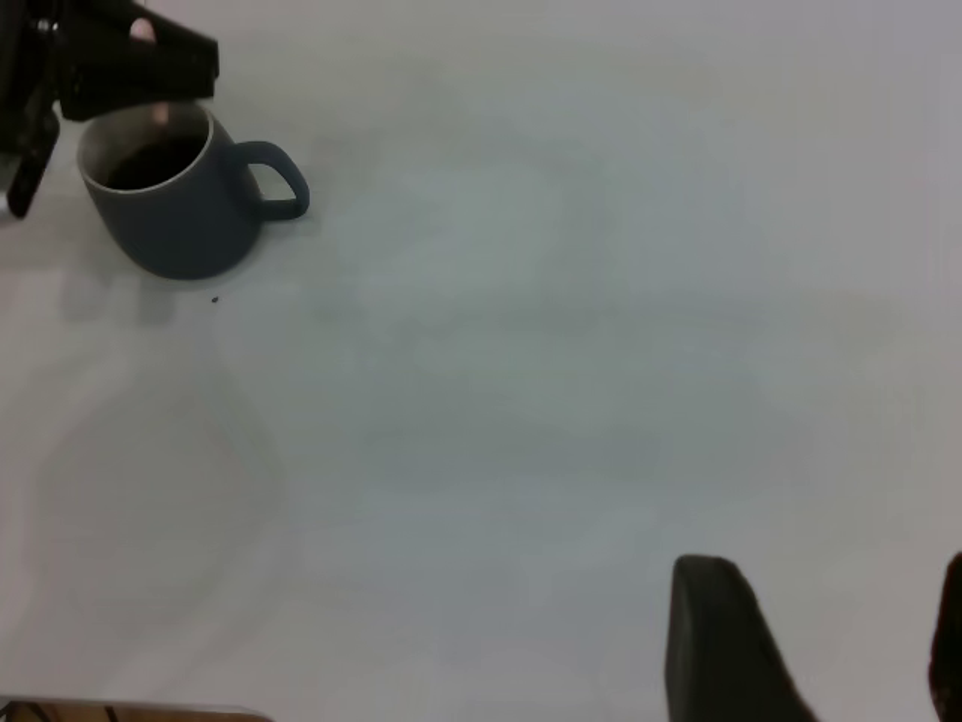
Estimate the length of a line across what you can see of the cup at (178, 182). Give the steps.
Actual size ≈ 9.1 cm
Edge pixels: (111, 232), (233, 142)
Apparent size = √((233 - 111)² + (232 - 142)²) = 152 px
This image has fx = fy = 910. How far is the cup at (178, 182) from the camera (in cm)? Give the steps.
Depth = focal length × actual size / apparent size = 910 × 9.1 / 152 = 54.5 cm
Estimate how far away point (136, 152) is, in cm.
58.5
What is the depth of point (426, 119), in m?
0.661
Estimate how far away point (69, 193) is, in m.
0.645
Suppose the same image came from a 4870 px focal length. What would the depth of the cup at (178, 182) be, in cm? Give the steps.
Depth = focal length × actual size / apparent size = 4870 × 9.1 / 152 = 291.6 cm
